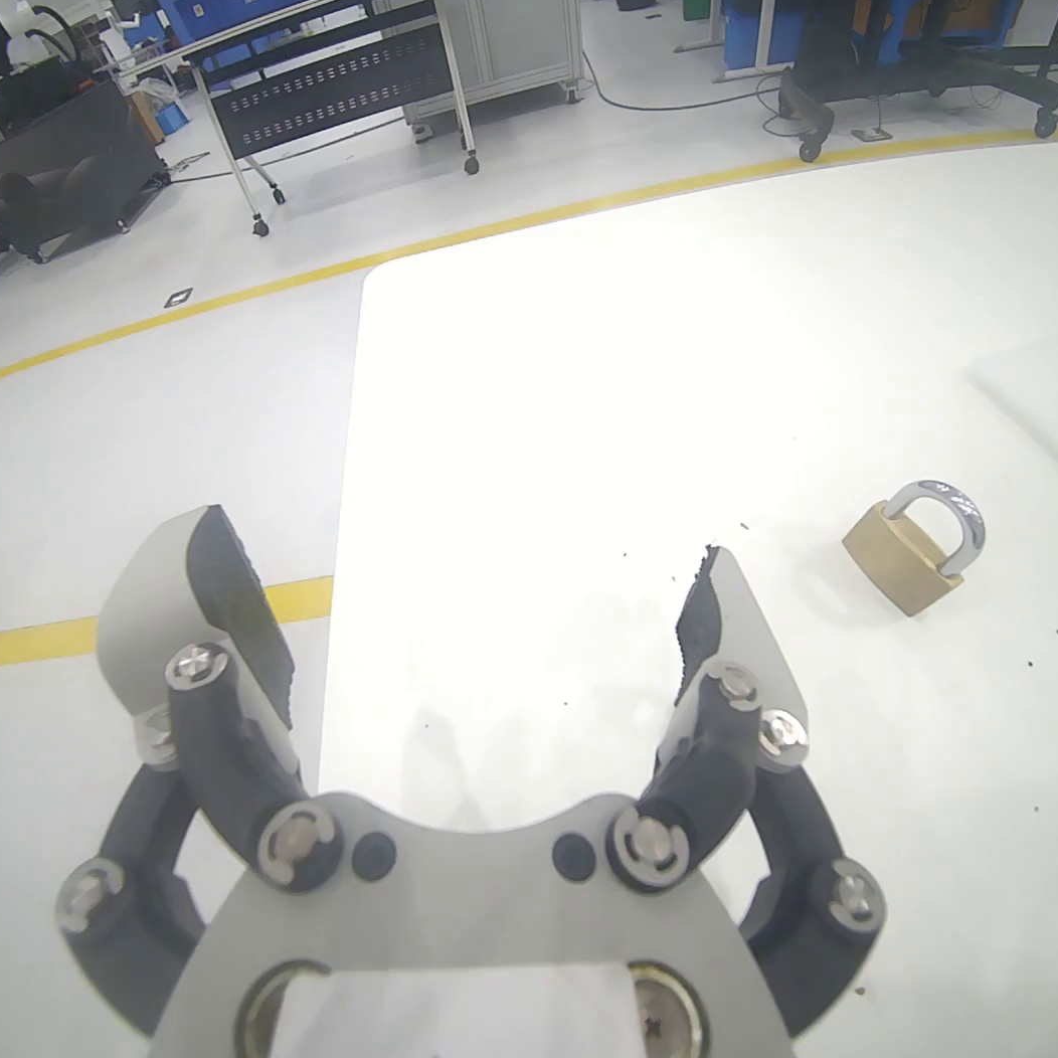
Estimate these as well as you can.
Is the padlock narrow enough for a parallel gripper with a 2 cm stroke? Nope.
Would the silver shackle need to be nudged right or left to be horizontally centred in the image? left
